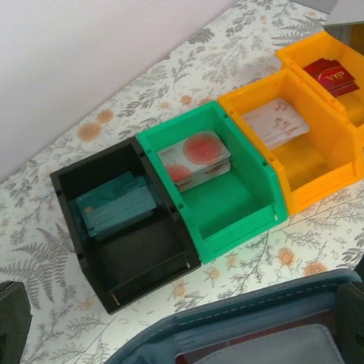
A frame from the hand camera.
end effector to the teal card at (115, 206) axial (inches): 12.4
the teal card at (115, 206) side-to-side offset (inches): 3.5 left
sideways move to the card holder at (264, 315) (inches): 1.0 right
